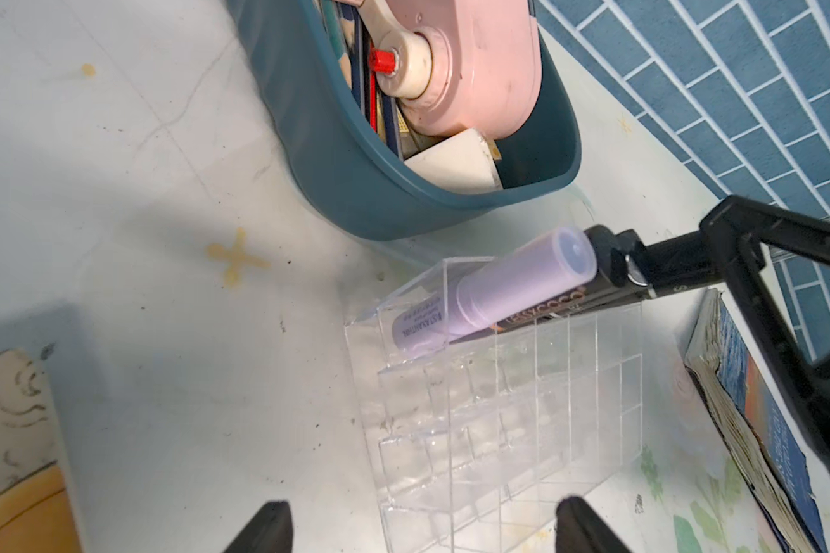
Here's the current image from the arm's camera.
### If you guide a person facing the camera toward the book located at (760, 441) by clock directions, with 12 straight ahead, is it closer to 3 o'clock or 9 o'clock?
9 o'clock

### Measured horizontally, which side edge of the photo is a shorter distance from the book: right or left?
right

